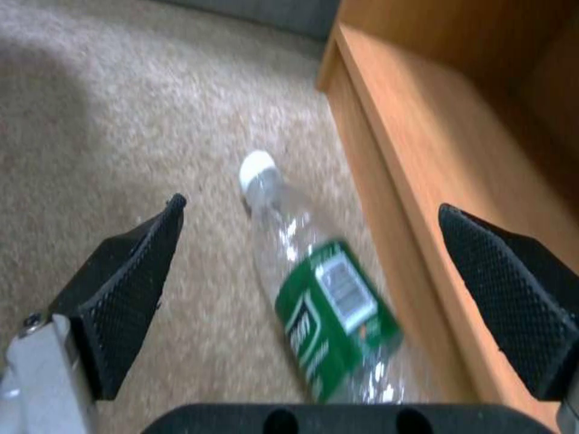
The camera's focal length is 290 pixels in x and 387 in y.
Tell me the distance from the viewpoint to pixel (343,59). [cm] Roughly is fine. About 34 centimetres.
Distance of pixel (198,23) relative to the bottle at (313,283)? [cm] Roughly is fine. About 33 centimetres.
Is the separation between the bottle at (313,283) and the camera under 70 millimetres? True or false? False.
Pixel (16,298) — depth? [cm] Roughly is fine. About 17 centimetres.
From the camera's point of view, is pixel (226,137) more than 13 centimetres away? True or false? True.
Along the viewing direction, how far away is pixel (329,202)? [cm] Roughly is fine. About 28 centimetres.
